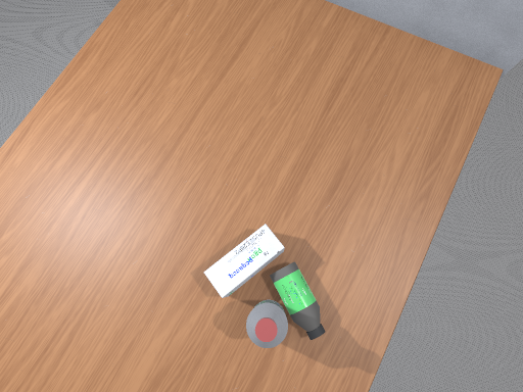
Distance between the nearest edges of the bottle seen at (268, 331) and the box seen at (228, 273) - 4.4 cm
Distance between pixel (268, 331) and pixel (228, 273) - 13.4 cm
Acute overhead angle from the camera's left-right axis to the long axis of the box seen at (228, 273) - 38°
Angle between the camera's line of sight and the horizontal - 74°
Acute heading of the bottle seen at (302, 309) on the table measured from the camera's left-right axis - 62°
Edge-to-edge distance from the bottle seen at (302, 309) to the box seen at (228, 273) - 1.9 cm
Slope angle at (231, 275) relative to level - 0°
